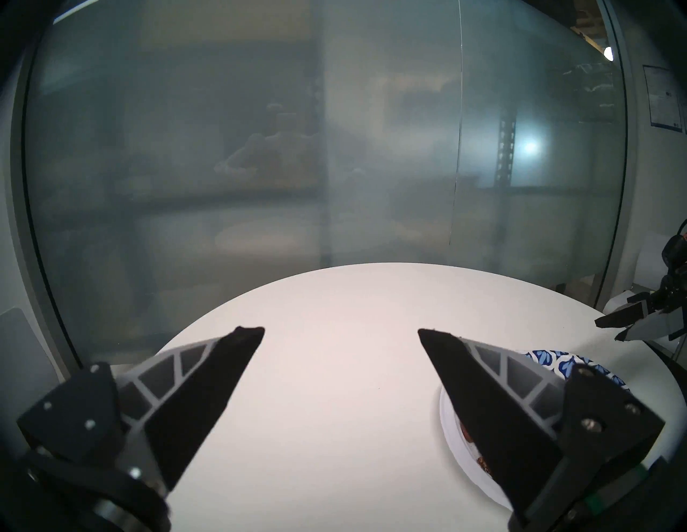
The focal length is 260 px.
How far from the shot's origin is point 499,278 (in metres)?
0.671

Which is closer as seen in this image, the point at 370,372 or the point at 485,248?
the point at 370,372

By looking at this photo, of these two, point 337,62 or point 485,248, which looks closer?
point 337,62

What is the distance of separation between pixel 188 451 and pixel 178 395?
0.018 meters

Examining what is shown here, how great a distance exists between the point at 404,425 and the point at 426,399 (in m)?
0.051

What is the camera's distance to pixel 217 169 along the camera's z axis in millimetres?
683

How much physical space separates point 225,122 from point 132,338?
2.439 feet

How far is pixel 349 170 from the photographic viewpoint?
77.9 cm

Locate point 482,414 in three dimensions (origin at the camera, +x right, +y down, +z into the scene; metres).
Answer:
(0.040, 0.043, 0.068)

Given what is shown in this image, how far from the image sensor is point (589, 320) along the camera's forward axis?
457 millimetres

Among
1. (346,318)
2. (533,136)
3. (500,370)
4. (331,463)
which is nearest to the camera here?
(500,370)

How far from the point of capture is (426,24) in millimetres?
677

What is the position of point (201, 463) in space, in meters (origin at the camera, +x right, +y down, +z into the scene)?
(-0.148, 0.210, 0.237)

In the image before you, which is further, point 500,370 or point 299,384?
point 299,384

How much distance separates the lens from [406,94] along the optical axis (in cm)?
74.3

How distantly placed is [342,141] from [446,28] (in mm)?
515

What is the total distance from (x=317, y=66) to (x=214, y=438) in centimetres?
84.2

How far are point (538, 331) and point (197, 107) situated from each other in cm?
93.2

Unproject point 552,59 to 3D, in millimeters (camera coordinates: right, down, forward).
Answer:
(868, -841, 809)

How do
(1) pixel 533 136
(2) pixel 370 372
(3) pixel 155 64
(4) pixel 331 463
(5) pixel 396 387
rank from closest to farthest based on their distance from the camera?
(4) pixel 331 463 → (5) pixel 396 387 → (2) pixel 370 372 → (3) pixel 155 64 → (1) pixel 533 136

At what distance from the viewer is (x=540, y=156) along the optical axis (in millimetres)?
947

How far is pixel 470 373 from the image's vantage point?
0.247 ft

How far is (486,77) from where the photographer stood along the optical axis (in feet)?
2.557
